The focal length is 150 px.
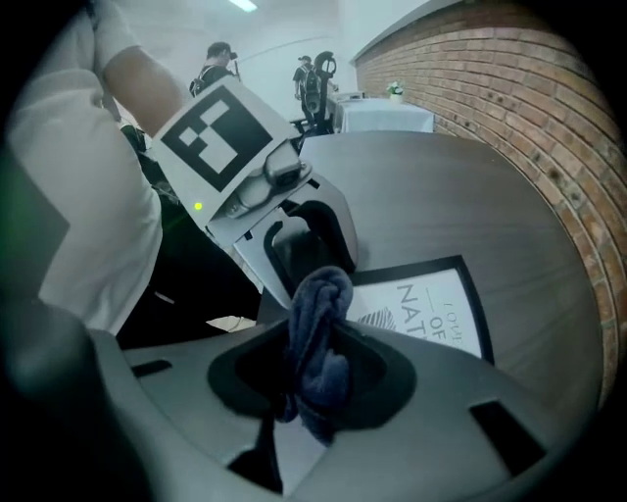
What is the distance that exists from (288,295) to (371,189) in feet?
0.772

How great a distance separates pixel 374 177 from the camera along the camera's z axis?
0.273m

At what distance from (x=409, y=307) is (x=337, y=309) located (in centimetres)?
9.4

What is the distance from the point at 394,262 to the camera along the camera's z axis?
172mm

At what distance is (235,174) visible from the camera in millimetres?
81

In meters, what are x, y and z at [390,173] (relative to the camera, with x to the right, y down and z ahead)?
(0.169, -0.160, 0.274)

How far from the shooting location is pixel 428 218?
195 millimetres

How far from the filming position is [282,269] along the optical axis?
0.472ft

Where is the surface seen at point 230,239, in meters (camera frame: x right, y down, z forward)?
(-0.069, -0.007, 0.117)

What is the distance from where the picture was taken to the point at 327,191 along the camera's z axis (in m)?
0.141

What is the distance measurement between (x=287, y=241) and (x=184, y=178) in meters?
0.167

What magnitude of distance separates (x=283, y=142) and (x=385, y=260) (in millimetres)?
168

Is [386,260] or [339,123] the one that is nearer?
[386,260]

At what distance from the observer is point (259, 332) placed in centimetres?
7.2

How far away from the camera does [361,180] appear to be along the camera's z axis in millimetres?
275

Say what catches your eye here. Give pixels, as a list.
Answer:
- dark blue cloth (317, 344)

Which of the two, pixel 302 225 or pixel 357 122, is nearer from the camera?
pixel 302 225

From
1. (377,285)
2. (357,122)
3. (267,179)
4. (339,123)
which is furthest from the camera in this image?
(339,123)
